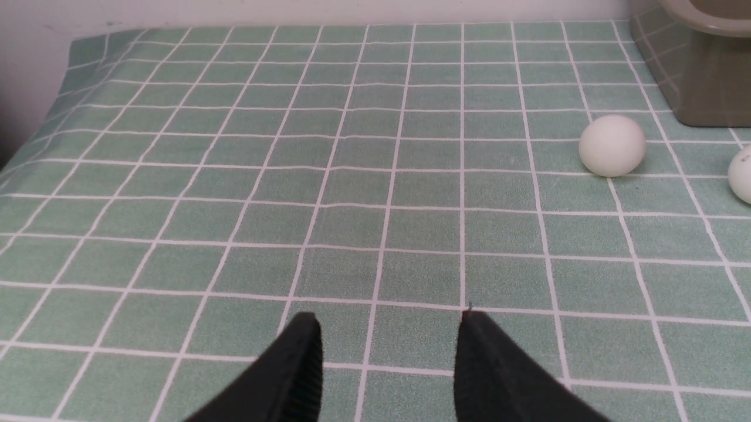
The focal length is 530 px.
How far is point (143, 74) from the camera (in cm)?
50.0
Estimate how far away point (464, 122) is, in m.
0.42
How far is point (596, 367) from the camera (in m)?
0.26
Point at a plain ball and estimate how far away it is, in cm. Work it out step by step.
Position in the image: (614, 139)
Edges: (612, 115), (612, 176)
Span in the image = 176 − 115 = 61 px
Real span ≈ 4.0 cm
Distance from the camera = focal length × real span / span in the image = 530 × 4.0 / 61 = 34.8 cm
